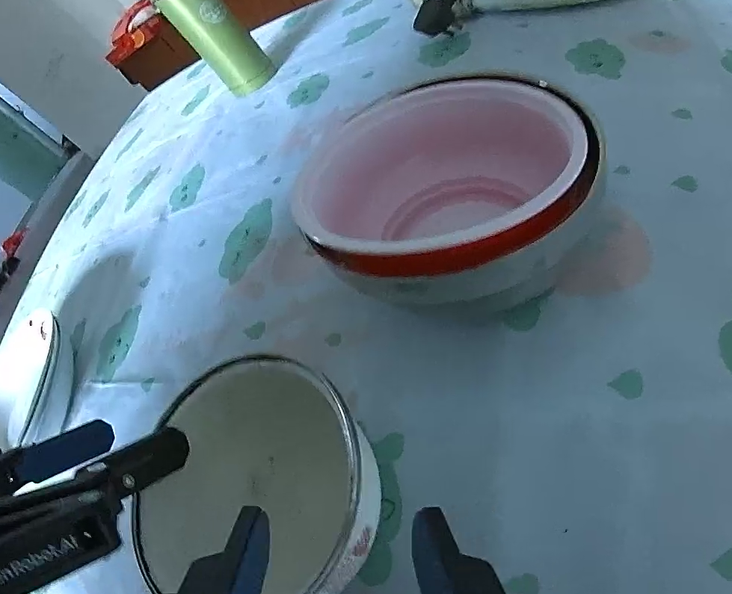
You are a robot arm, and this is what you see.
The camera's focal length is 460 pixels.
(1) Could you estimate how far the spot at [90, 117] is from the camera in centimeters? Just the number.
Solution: 323.6
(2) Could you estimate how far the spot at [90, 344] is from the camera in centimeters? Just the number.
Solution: 34.4
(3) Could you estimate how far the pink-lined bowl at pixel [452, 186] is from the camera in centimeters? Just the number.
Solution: 22.1
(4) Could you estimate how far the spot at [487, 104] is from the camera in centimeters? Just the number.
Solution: 19.3
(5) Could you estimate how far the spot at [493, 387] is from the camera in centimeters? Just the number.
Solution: 17.3
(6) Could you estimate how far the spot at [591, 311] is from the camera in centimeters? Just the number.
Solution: 17.3
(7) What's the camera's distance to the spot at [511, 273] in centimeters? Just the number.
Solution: 14.2
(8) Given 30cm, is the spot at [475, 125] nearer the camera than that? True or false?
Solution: true
